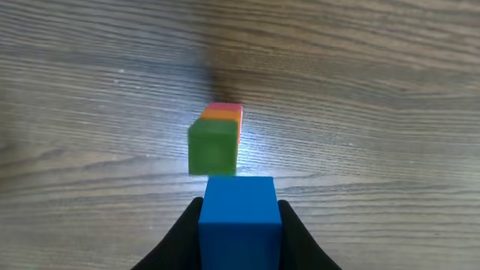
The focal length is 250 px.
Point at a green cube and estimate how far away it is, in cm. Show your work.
Location: (212, 133)
Opposite edges: (188, 147), (237, 147)
Span in the image = 237 - 188 = 49 px
Real span ≈ 2.6 cm
Distance from the camera = focal length * real span / span in the image = 250 * 2.6 / 49 = 13.3 cm
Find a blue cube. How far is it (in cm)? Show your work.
Location: (241, 221)
Opposite edges: (199, 223), (280, 223)
Span in the image = 280 - 199 = 81 px
Real span ≈ 2.4 cm
Distance from the camera = focal length * real span / span in the image = 250 * 2.4 / 81 = 7.4 cm
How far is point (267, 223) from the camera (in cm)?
7.3
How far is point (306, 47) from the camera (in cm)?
21.2
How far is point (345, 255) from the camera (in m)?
0.274
